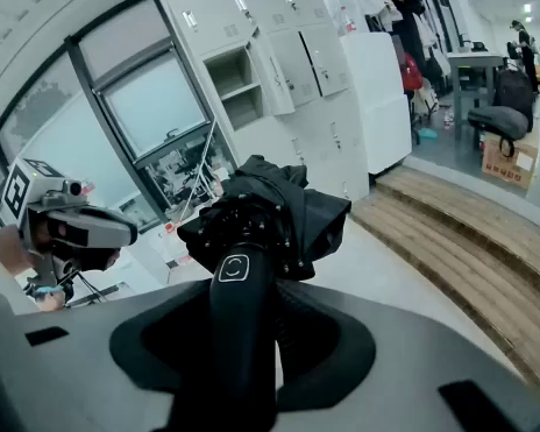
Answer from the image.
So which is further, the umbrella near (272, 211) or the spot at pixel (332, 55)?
The spot at pixel (332, 55) is more distant.
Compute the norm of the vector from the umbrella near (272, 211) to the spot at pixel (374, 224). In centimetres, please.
It comes to 131.2 centimetres.
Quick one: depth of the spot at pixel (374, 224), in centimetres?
Estimated at 119.9 centimetres.
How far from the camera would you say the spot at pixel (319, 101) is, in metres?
Somewhere near 0.939 metres.
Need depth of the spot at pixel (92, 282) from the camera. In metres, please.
1.452 metres or so.
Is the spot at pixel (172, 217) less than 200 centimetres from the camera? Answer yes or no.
Yes
